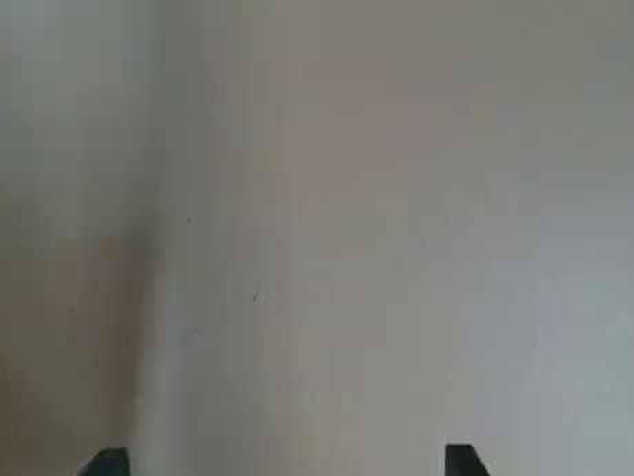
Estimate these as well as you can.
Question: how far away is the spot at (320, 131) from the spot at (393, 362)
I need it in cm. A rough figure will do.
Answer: I'd say 24 centimetres.

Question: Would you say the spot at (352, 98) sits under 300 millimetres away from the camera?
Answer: Nope.

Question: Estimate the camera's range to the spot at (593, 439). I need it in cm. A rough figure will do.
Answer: That's 53 centimetres.

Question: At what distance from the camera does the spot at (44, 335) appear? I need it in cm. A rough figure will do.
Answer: The camera is 55 centimetres from the spot at (44, 335).

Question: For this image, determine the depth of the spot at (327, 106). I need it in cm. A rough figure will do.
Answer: About 52 centimetres from the camera.

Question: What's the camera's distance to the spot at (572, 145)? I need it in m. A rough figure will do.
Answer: It's 0.51 metres away.

